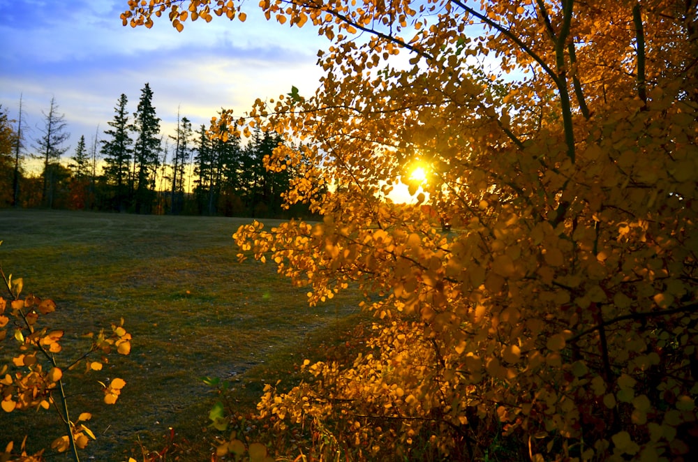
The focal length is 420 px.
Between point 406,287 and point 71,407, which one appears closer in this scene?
point 406,287

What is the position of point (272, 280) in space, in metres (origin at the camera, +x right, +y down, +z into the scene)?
(-2.52, 1.65, 13.99)

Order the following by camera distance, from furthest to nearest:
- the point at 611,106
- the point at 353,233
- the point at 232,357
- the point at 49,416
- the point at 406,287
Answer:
the point at 232,357 > the point at 49,416 > the point at 611,106 > the point at 353,233 > the point at 406,287

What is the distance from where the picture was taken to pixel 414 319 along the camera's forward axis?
373 centimetres

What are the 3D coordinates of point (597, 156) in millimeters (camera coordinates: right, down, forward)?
(803, -240, 1369)

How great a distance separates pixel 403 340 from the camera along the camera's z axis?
3373 millimetres

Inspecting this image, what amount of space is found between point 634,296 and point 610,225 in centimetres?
38

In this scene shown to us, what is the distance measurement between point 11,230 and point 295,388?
62.2ft

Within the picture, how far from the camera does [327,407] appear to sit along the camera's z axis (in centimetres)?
358

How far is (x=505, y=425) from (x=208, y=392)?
15.2 feet

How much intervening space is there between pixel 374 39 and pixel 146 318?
893 cm

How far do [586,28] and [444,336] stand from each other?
305cm

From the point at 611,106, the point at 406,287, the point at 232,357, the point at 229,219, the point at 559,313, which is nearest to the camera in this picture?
the point at 406,287

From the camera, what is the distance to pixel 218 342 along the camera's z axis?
851 cm

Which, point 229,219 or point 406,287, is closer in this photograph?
point 406,287

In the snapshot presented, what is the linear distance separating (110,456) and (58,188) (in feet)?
146

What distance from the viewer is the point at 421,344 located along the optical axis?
327 centimetres

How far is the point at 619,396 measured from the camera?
1.35m

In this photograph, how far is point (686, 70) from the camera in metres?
2.54

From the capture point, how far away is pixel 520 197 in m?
2.01

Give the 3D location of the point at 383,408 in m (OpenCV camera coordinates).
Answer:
(0.30, 1.56, 3.74)

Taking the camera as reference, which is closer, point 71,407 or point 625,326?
point 625,326

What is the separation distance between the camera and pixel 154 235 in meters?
18.8
